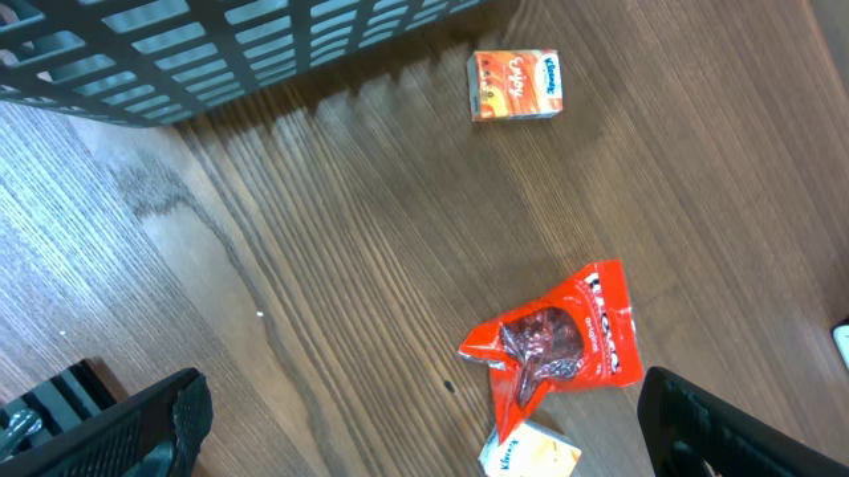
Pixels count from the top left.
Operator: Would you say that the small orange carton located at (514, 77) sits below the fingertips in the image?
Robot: no
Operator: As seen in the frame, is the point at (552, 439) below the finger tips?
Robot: yes
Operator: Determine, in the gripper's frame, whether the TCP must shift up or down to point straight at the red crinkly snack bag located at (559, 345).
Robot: down
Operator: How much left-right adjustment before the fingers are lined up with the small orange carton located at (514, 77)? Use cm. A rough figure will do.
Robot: right by 7
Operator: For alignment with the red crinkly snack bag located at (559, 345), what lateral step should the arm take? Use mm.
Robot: right by 108
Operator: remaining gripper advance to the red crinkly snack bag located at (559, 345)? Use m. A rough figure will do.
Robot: 0.20
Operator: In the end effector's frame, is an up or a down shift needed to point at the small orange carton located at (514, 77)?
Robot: up
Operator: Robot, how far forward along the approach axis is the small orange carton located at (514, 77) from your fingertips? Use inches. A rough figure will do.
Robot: 12
